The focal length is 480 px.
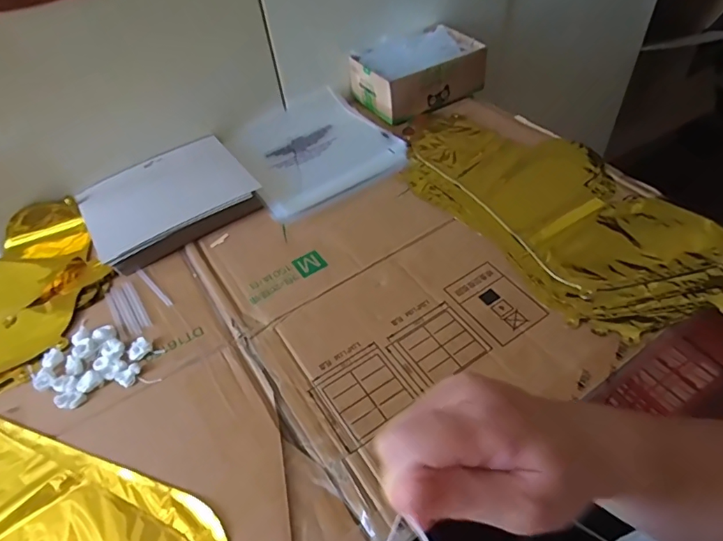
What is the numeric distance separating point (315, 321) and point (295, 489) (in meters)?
0.171

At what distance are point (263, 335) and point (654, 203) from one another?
504mm

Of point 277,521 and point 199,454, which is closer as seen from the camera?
point 277,521

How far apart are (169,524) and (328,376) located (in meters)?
0.180

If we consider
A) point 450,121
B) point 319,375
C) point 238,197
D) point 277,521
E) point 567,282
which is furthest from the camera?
point 450,121

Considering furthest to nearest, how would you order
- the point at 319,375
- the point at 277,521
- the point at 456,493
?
the point at 319,375 > the point at 277,521 > the point at 456,493

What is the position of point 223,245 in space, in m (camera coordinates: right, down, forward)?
(-0.176, -0.033, 0.613)

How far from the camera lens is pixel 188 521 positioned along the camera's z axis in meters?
0.388

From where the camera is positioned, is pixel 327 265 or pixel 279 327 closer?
pixel 279 327

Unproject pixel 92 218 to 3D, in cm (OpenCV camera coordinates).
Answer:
(-35.2, -6.8, 62.9)

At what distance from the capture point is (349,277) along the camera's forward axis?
551mm

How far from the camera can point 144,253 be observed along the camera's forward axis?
60.7 cm

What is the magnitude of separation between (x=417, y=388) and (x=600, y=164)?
427 mm

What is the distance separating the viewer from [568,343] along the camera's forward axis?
1.556ft

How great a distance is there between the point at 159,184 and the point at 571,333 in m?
0.558

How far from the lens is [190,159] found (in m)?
0.699

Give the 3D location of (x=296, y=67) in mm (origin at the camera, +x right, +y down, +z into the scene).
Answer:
(-105, -330, 782)

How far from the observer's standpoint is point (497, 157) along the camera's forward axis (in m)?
0.709

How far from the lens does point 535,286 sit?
1.719 ft

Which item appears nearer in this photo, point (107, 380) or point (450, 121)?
point (107, 380)

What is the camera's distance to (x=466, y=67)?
74.9cm

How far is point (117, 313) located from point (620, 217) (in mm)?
610

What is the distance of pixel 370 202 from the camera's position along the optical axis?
25.05 inches
